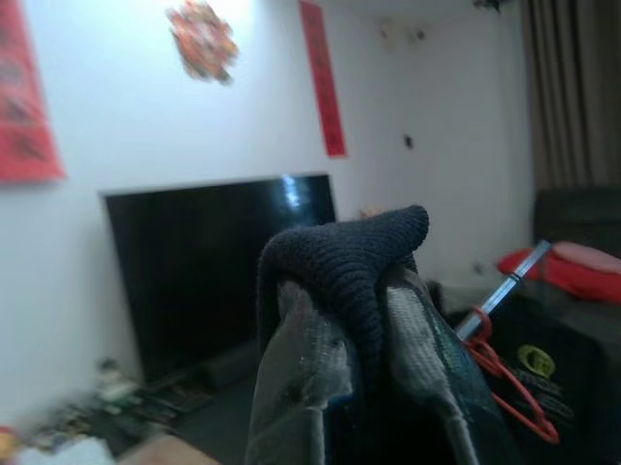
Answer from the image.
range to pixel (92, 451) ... 89.1 centimetres
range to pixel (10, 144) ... 101.1 centimetres
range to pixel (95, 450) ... 89.4 centimetres
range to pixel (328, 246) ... 7.3 centimetres
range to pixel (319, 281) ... 6.9 centimetres
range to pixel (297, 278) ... 7.5 centimetres
